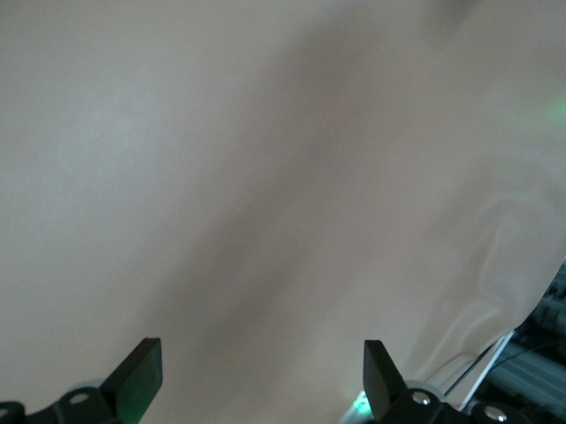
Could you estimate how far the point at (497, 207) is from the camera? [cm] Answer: It's about 72.6 centimetres away.
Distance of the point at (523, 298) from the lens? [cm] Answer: It's roughly 78.8 centimetres from the lens.
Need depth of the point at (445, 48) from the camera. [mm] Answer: Roughly 633 millimetres from the viewpoint.
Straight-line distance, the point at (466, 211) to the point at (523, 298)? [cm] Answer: About 28.6 centimetres apart.
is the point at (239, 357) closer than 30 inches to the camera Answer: Yes
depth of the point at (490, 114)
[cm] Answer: Around 69.1 centimetres.
